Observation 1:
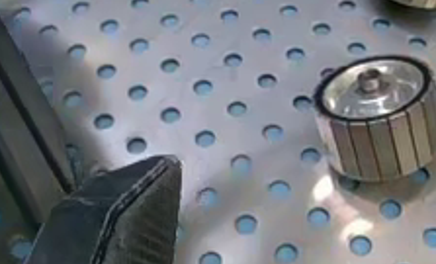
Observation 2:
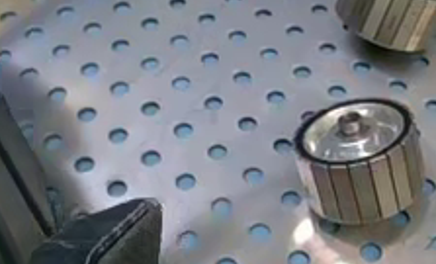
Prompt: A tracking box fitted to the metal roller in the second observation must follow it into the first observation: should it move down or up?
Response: up

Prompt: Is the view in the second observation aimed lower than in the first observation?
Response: no

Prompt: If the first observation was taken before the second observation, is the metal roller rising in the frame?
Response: no

